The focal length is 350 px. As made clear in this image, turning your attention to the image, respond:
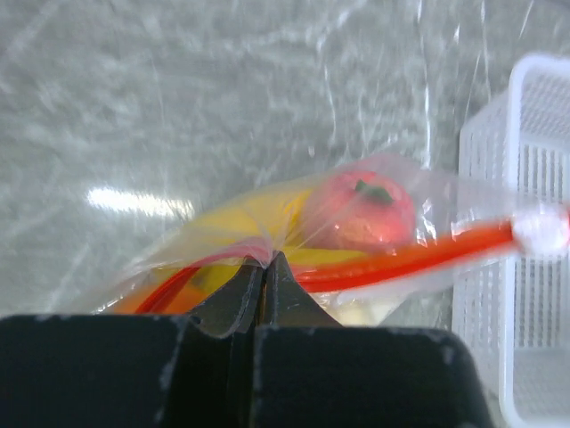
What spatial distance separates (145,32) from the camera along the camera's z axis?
1.038 feet

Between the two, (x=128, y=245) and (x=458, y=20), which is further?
(x=458, y=20)

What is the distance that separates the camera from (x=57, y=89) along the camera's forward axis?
292 mm

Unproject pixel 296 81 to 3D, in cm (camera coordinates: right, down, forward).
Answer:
(1.3, -13.9, 36.0)

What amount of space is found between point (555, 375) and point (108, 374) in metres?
0.60

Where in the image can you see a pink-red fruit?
(361, 209)

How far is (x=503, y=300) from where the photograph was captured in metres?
0.31

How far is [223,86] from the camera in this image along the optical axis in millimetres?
337

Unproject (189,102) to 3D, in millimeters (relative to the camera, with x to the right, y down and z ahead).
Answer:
(-89, -106, 326)

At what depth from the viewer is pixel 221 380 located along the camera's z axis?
0.05 m

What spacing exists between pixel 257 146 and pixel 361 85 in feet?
0.46

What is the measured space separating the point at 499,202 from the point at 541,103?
0.385 feet

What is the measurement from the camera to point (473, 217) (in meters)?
0.41

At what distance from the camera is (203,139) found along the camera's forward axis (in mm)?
328

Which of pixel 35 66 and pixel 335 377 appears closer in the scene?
pixel 335 377

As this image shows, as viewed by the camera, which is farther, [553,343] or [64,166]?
[553,343]

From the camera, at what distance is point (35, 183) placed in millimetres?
284

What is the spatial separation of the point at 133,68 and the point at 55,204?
137 millimetres

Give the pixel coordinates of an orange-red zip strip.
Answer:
(405,257)
